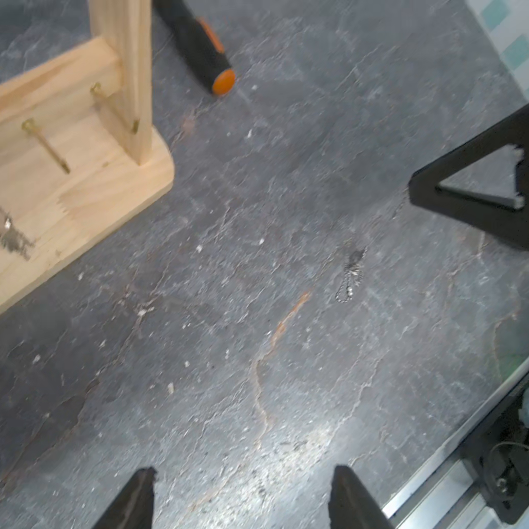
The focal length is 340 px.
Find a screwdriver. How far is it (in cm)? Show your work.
Position in the image: (197, 43)
Opposite edges: (180, 52), (213, 32)
Size in pixels = sqrt((213 - 180)**2 + (52 - 32)**2) = 39 px
Physical size ~ 3.2 cm
Depth = focal length * physical size / size in pixels = 340 * 3.2 / 39 = 27.9 cm
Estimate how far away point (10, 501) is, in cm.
20.4
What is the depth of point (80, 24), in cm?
28.5
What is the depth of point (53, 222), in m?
0.234
